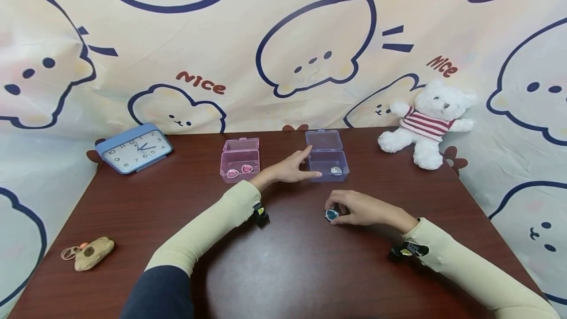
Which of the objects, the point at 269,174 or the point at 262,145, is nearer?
the point at 269,174

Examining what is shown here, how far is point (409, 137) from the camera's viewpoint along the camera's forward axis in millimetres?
636

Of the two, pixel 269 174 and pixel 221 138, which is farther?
pixel 221 138

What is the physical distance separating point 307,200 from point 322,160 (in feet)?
0.507

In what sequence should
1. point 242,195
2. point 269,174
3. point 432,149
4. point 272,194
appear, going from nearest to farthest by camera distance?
point 242,195
point 269,174
point 272,194
point 432,149

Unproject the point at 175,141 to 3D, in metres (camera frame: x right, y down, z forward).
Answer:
(-0.352, -0.064, 0.655)

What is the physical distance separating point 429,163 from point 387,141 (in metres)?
0.125

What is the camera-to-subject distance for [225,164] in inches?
23.08

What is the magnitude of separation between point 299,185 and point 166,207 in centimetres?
33.0

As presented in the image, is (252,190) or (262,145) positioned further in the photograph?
(262,145)

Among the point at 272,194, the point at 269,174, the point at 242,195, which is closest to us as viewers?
the point at 242,195

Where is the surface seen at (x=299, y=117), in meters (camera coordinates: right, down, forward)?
(0.033, -0.148, 0.659)

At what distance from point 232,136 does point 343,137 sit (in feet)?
1.195

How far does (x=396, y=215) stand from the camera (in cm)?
41.5

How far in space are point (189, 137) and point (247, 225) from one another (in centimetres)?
37.1

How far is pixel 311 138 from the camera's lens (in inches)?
24.34

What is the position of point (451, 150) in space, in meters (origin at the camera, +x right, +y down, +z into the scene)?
(0.504, -0.034, 0.654)

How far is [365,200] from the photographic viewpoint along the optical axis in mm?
448

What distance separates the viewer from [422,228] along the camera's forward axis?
38.9cm

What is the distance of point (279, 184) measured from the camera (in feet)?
1.874

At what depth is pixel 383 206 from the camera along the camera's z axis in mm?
433

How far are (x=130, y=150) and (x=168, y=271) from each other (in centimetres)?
38.0

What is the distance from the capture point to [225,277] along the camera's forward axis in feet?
1.371
